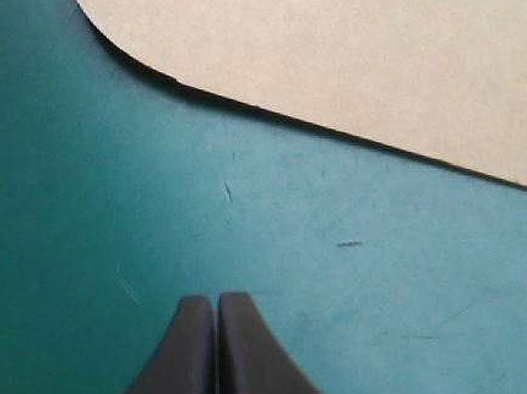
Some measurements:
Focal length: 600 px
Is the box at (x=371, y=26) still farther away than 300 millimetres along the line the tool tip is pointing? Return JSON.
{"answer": false}
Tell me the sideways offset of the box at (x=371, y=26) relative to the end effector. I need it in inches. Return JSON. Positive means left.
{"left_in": -2.7}
